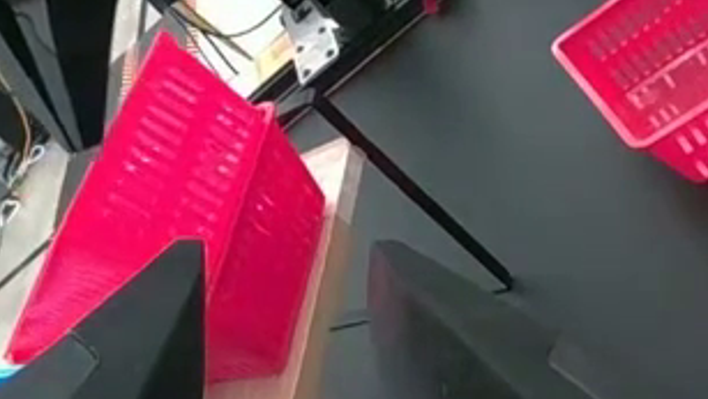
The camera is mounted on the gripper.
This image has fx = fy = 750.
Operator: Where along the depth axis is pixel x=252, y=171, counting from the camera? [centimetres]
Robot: 31.0 centimetres.
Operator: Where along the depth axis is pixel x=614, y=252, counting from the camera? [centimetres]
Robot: 42.6 centimetres.
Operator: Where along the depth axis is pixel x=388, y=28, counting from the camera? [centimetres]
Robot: 71.2 centimetres.
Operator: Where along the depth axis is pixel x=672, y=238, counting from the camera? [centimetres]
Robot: 40.9 centimetres.
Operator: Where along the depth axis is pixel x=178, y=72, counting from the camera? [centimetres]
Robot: 29.7 centimetres.
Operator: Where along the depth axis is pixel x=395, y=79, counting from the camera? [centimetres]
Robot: 66.1 centimetres.
